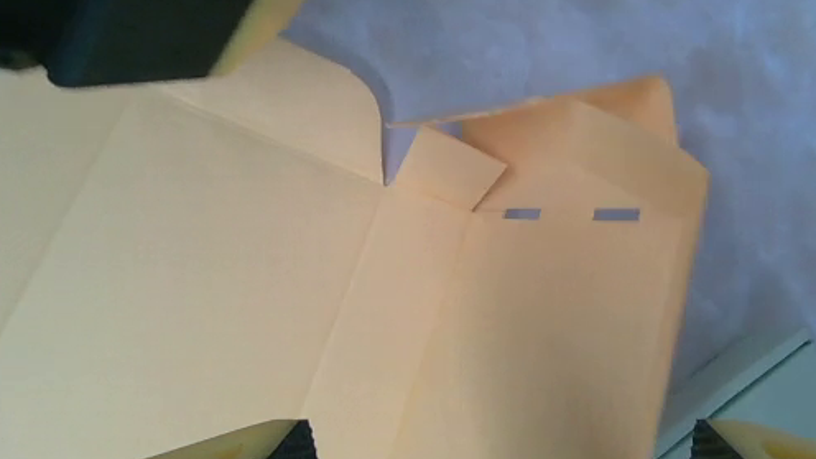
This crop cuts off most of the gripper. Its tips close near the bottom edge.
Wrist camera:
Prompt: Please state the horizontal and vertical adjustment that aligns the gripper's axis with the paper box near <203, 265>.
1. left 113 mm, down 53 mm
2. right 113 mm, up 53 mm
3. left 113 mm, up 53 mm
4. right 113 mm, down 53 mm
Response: 1

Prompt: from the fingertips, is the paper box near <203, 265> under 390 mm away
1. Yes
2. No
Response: 1

